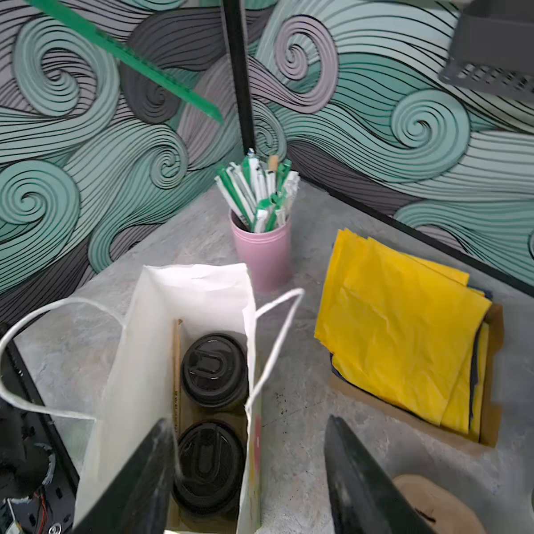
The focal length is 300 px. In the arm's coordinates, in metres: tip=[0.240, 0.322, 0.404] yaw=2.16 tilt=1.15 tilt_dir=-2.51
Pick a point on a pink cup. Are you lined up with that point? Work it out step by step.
Pink cup: pixel (263, 249)
Spot straight below the gripper: (277, 501)
Offset right in the image ≈ 0.004 m
Offset up in the image ≈ 0.315 m
Image right, in the arm's axes = (cos(yaw), sin(yaw)) = (cos(2.16), sin(2.16)) = (-0.556, 0.831)
Image up, in the arm's axes = (-sin(yaw), cos(yaw)) = (-0.831, -0.556)
Move = offset right × image right + offset up × image up = 0.004 × (-0.556, 0.831) + 0.315 × (-0.831, -0.556) = (-0.264, -0.172) m
Goal = tip + move = (0.240, 0.322) + (-0.264, -0.172) = (-0.024, 0.150) m
Distance to move = √((-0.264)² + (-0.172)²) = 0.315 m
Lined up (within 0.02 m)? 0.315 ≥ 0.02, so no
